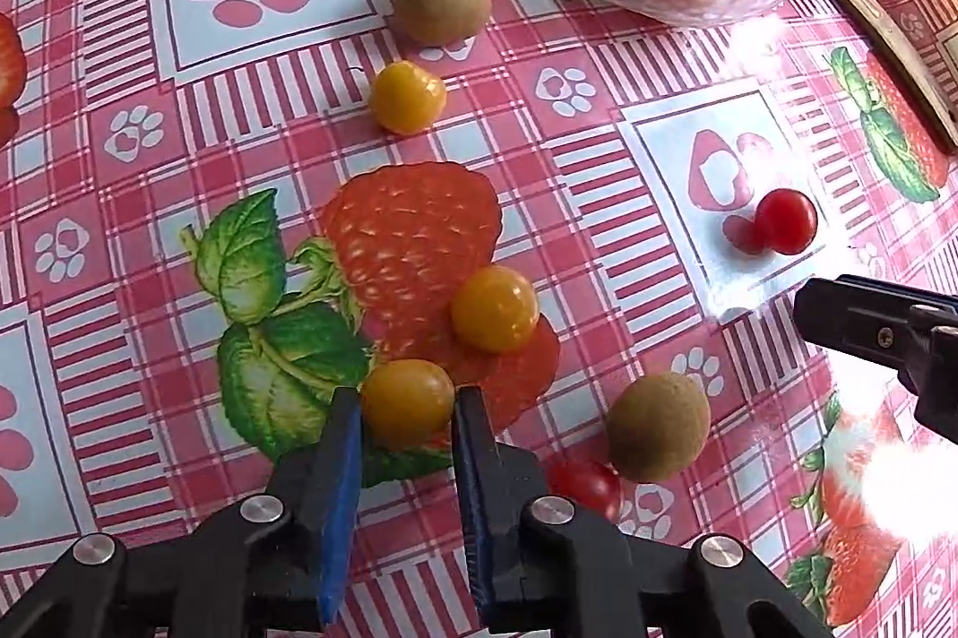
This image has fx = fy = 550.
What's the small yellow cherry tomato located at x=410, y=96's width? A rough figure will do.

Best guess: 2 centimeters.

